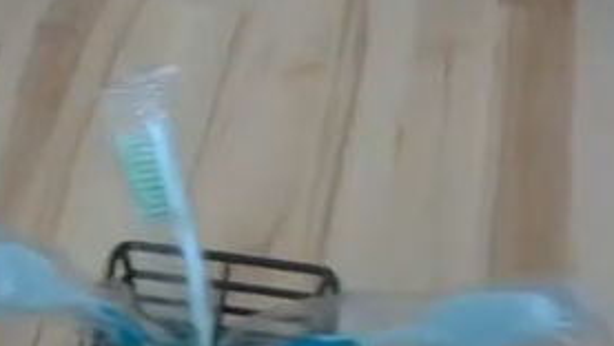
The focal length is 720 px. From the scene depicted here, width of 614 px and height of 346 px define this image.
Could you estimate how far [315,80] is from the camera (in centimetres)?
40.1

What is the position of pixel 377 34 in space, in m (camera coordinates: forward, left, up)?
(0.423, -0.037, 0.076)

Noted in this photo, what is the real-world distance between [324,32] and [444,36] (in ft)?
0.218

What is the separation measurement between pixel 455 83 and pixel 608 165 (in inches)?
3.41

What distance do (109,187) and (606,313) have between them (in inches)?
9.49

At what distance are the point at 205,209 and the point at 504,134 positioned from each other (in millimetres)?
161

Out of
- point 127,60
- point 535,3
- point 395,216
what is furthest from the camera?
point 535,3

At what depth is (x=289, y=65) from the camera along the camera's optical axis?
0.405 metres

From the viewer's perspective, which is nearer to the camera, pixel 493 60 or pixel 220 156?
pixel 220 156

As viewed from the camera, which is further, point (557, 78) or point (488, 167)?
point (557, 78)

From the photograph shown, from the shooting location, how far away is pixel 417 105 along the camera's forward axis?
1.314ft

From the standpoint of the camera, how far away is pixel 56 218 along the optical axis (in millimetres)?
339

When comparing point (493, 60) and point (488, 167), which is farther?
point (493, 60)

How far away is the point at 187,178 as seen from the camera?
360 millimetres

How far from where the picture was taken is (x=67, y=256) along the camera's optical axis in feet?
1.079

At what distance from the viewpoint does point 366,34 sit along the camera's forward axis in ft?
1.385

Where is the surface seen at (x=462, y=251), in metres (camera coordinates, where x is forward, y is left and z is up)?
(0.357, -0.072, -0.038)

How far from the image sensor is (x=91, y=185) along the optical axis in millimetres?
351

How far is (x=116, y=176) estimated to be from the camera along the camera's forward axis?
355mm

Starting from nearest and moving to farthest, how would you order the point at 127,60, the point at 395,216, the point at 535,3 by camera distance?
the point at 395,216 < the point at 127,60 < the point at 535,3

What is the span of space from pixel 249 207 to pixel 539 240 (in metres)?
0.140

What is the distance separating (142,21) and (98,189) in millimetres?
112

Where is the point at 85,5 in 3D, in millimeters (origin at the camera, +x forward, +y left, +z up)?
(411, 128, 96)
